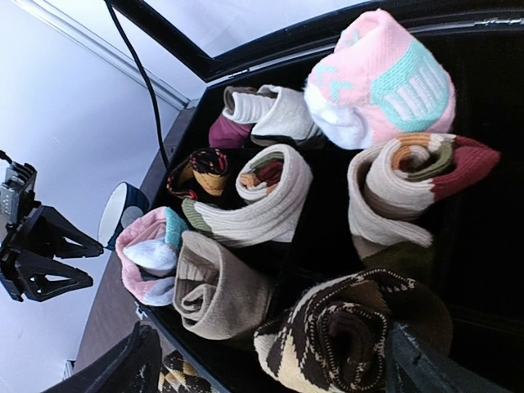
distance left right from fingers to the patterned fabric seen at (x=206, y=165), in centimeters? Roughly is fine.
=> 5 cm to the left, roughly.
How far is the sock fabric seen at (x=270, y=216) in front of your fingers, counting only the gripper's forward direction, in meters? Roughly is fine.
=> 0.07 m in the pointing direction.
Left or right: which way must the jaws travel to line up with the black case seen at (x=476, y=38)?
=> Going by the photo, right.
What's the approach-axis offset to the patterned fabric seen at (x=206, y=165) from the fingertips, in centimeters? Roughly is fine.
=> It's 15 cm.
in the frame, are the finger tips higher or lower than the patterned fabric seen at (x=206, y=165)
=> The finger tips are lower in the frame.
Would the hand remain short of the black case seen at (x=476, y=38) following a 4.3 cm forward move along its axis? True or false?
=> True.
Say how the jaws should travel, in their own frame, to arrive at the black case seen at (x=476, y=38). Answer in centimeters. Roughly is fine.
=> You'd move 12 cm to the right, 13 cm up and 8 cm forward.
